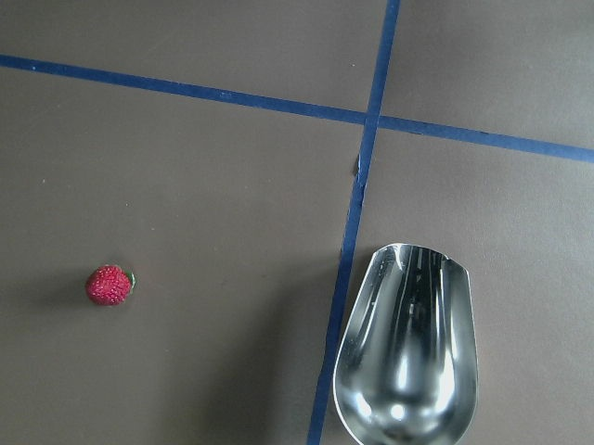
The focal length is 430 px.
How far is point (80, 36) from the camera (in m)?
0.362
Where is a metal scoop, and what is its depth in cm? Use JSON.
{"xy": [406, 375], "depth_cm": 30.7}
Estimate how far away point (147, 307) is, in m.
0.346
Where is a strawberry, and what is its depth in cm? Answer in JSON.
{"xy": [109, 285], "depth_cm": 32.3}
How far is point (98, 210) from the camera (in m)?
0.352
